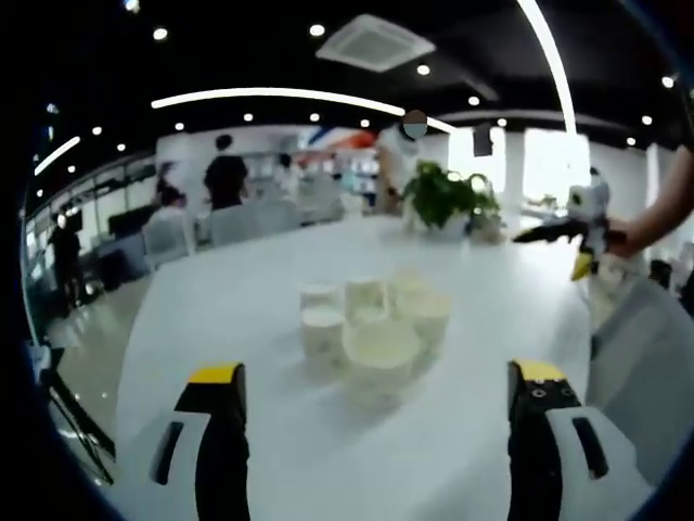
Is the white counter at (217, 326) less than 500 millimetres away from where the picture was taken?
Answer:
yes
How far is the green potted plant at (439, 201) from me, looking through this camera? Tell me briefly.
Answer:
About 816 millimetres.
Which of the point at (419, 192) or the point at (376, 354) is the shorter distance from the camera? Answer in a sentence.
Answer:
It's the point at (376, 354).
